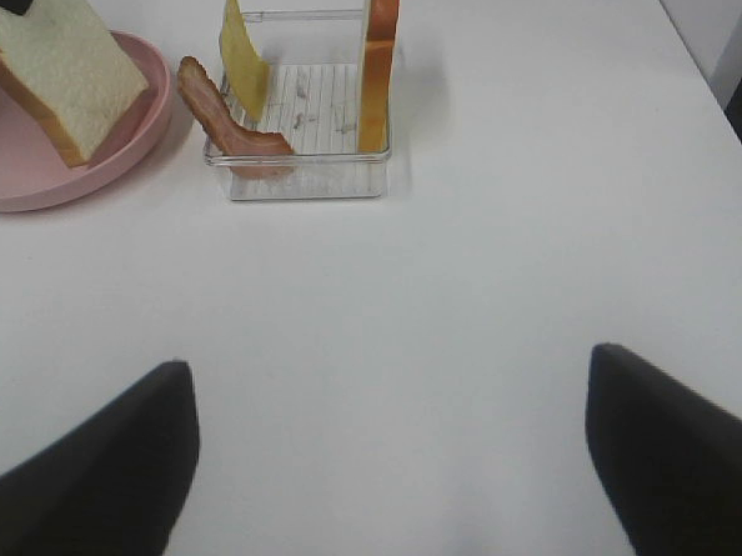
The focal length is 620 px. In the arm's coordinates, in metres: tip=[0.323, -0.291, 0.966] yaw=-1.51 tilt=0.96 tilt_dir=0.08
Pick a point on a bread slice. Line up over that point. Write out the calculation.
Bread slice: pixel (53, 56)
Spot straight below the gripper: below the image
Offset right in the image ≈ -0.229 m
Offset up in the image ≈ 0.313 m
Image right, in the arm's axes = (cos(yaw), sin(yaw)) = (cos(-1.51), sin(-1.51)) = (0.061, -0.998)
Image up, in the arm's axes = (-sin(yaw), cos(yaw)) = (0.998, 0.061)
Move = offset right · image right + offset up · image up = -0.229 · (0.061, -0.998) + 0.313 · (0.998, 0.061) = (0.298, 0.248) m
Goal = tip + move = (0.323, -0.291) + (0.298, 0.248) = (0.621, -0.043) m
Length of the move = √(0.298² + 0.248²) = 0.388 m
Lined up to begin with (within 0.02 m)? 0.388 ≥ 0.02, so no
